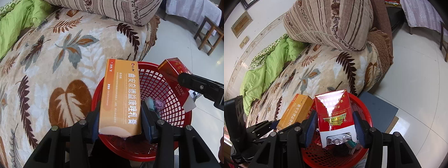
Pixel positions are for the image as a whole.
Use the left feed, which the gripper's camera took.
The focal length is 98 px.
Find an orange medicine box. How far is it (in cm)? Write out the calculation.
Position in the image: (121, 97)
Endpoints: (101, 96), (140, 100)
Apparent size = √((140 - 101)² + (100 - 96)²) = 39 px
Physical size ≈ 4.4 cm
Depth = focal length · physical size / apparent size = 98 · 4.4 / 39 = 11.1 cm
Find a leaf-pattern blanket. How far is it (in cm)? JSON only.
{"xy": [58, 61], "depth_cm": 21.5}
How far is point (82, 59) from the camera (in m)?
0.225
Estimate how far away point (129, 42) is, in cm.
29.0
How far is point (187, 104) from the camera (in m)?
0.117
